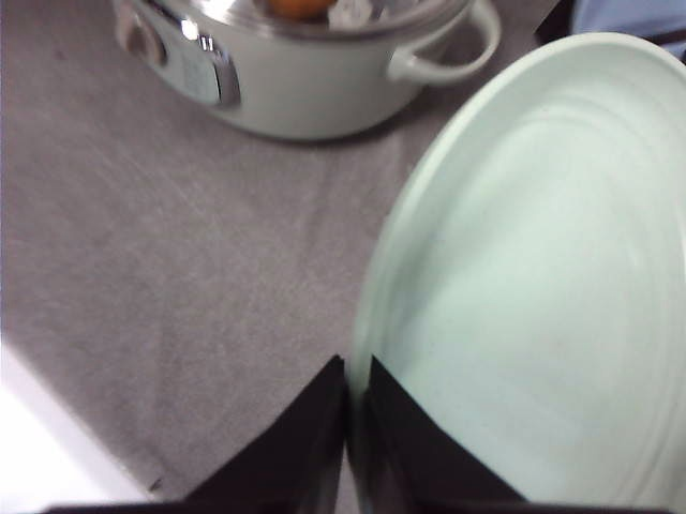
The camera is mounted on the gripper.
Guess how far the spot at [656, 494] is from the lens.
7 inches
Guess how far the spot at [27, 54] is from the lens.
14 inches
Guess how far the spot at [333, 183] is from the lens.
15 inches
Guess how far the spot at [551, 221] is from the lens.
7 inches
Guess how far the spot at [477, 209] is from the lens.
6 inches
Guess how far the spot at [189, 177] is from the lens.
14 inches
